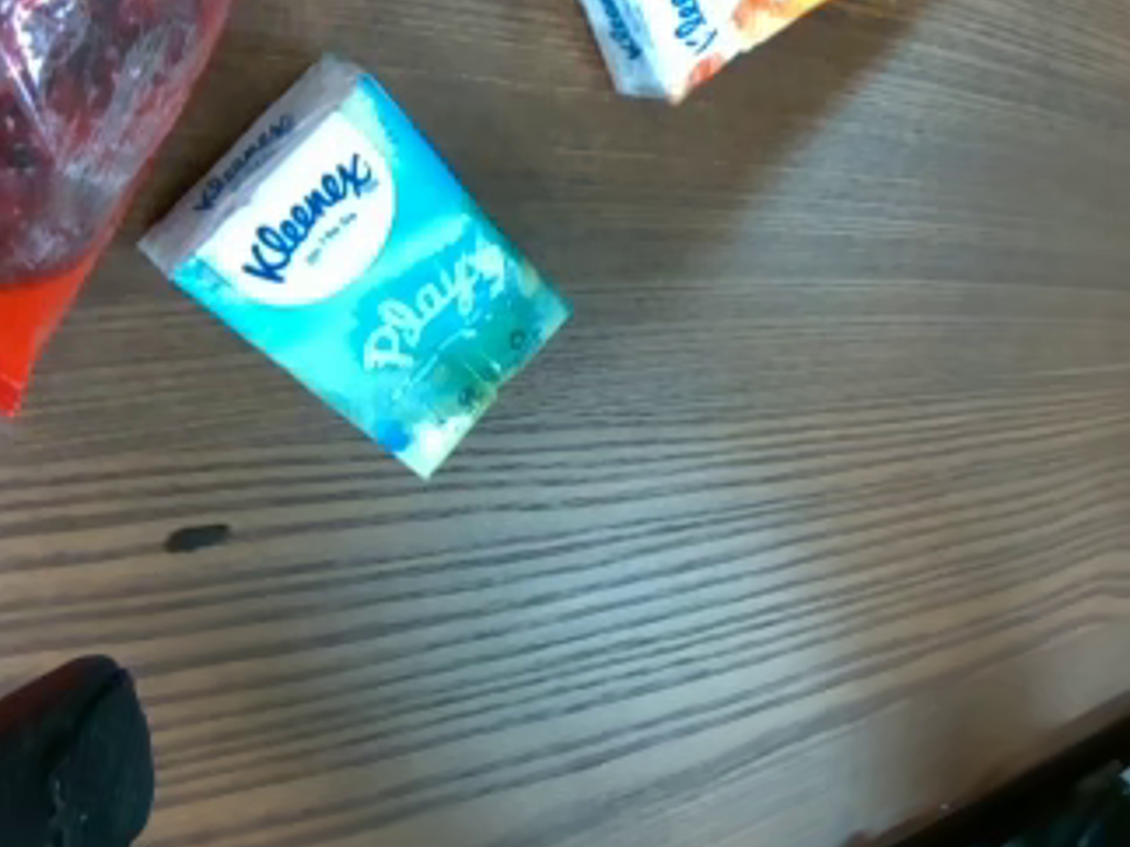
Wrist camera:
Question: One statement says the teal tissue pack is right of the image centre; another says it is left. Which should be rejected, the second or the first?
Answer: the first

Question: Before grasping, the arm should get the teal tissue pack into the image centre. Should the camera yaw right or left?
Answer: left

